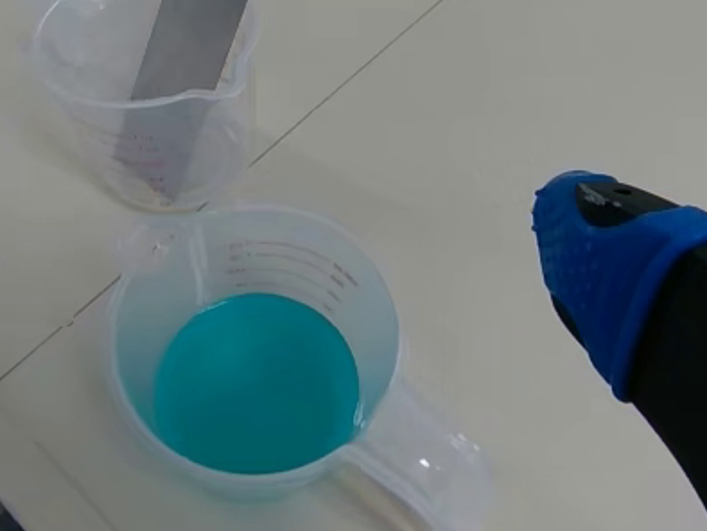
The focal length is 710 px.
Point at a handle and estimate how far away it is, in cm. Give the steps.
Position in the image: (408, 451)
Edge pixels: (398, 504), (470, 441)
Apparent size = sqrt((470 - 398)^2 + (504 - 441)^2) = 96 px
Physical size: about 4.0 cm
Distance from the camera = focal length * physical size / apparent size = 710 * 4.0 / 96 = 29.6 cm
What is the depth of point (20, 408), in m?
0.290
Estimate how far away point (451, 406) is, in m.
0.299
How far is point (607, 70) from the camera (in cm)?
41.1
